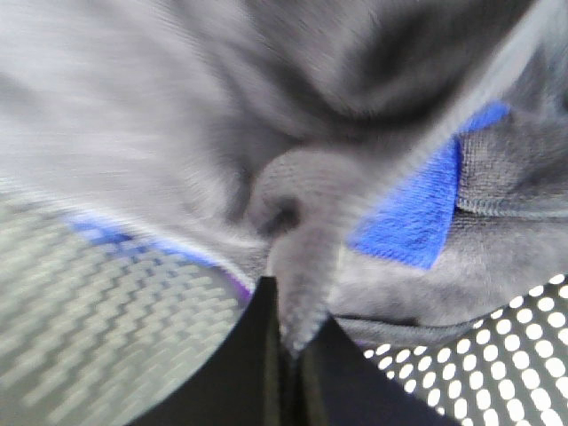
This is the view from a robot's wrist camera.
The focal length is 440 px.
### The blue tag at (413, 217) and the grey perforated basket at (107, 320): distance?
Approx. 0.140 m

### The blue tag at (413, 217) — depth?
Approx. 0.184 m

### How far is the grey perforated basket at (107, 320) from me, looking through this camera?
Approx. 0.195 m

### What's the z-distance of the point at (360, 276) from the camera?
Approx. 0.215 m

